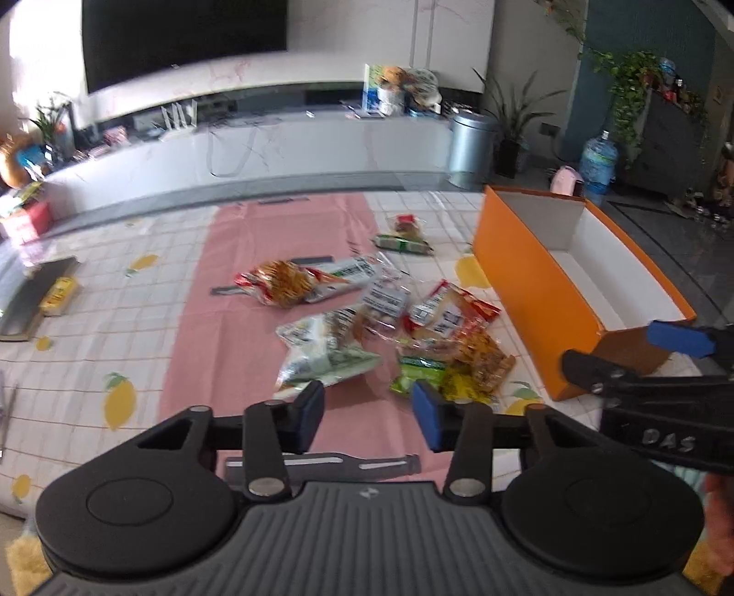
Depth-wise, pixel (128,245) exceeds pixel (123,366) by 18.4 cm.
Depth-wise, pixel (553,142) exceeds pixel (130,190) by 58.3 cm.
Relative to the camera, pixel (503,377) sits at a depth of 35.5 cm.
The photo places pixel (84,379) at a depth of 30.6 cm.
